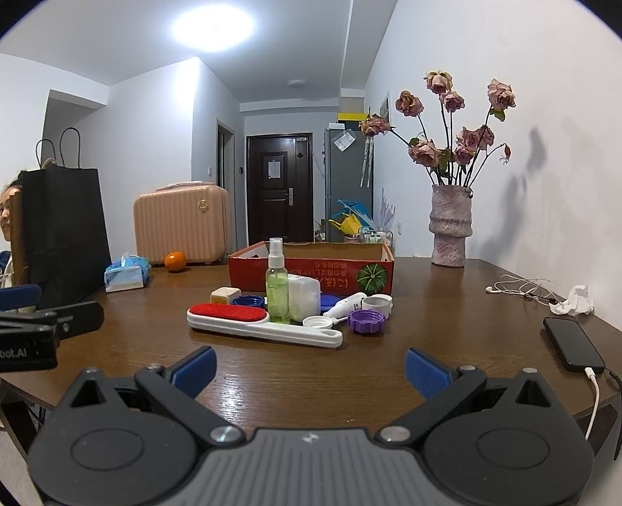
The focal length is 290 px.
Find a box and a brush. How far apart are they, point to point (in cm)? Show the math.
Box: pixel (311, 269), depth ≈ 55.5 cm
Brush: pixel (249, 321), depth ≈ 38.3 cm
Gap across the image ≈ 11.3 cm
Depth gap = 55.5 − 38.3 = 17.2 cm
Distance = √(gap across the image² + depth gap²) = √(11.3² + 17.2²) = 20.6 cm
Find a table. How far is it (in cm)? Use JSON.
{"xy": [272, 382], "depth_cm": 29.1}
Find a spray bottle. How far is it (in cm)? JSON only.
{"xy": [277, 286], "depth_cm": 40.8}
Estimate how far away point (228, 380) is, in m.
0.292
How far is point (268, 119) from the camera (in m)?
4.572
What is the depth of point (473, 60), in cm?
73.7
